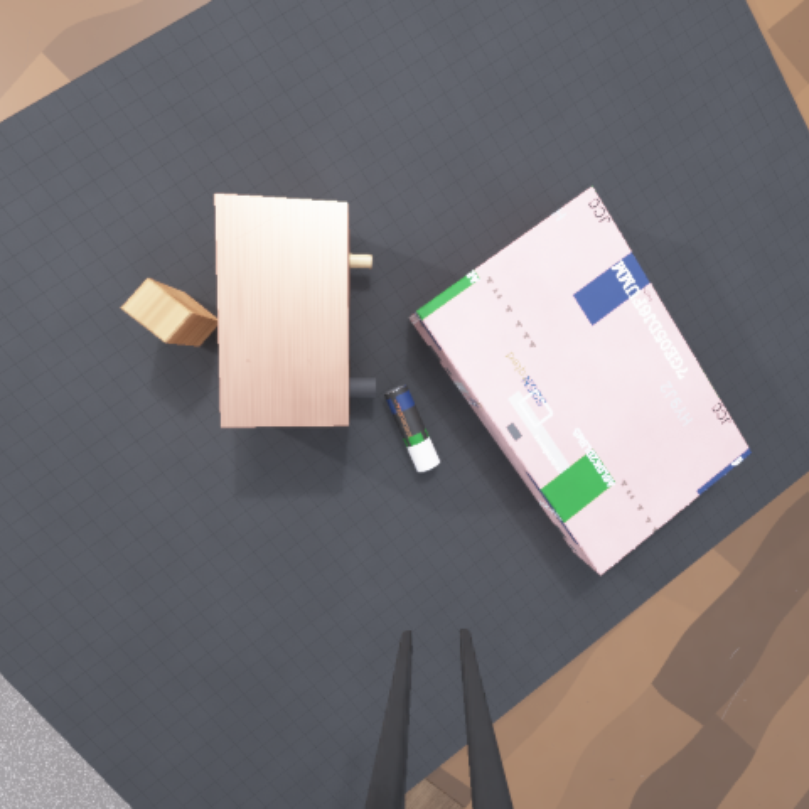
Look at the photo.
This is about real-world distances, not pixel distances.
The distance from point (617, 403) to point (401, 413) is 122 millimeters.
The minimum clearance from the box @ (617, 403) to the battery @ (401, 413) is 24 millimeters.
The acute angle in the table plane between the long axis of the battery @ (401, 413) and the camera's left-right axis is 67°.
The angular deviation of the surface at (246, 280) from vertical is 90°.
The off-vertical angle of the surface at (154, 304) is 90°.
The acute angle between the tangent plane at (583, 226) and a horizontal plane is 0°.
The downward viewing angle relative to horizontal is 83°.
